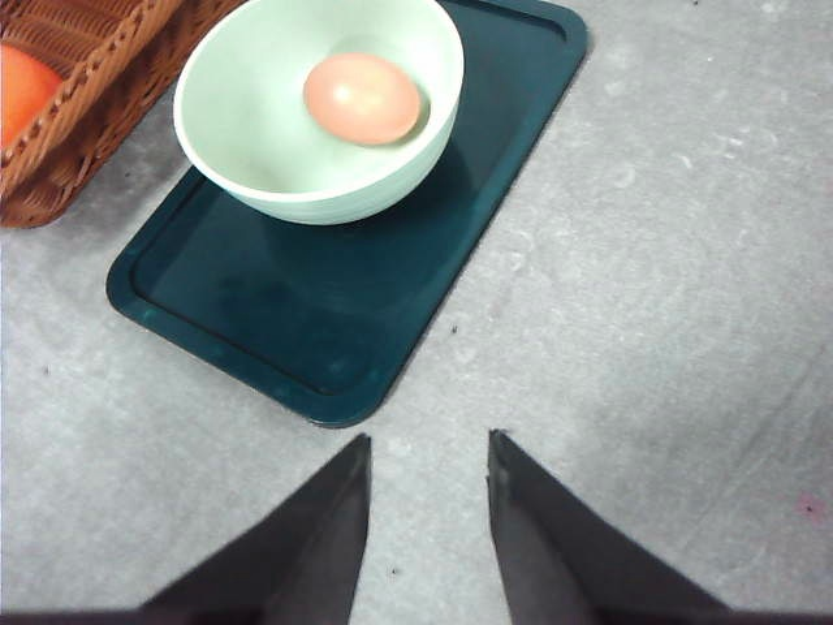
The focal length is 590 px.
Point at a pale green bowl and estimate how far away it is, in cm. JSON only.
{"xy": [247, 130], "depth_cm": 30.1}
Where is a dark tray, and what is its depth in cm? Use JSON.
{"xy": [314, 313], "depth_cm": 28.6}
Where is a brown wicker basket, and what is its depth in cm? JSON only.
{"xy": [117, 52], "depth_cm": 29.4}
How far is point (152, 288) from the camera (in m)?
0.303
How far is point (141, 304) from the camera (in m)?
0.297
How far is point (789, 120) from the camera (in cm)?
29.9
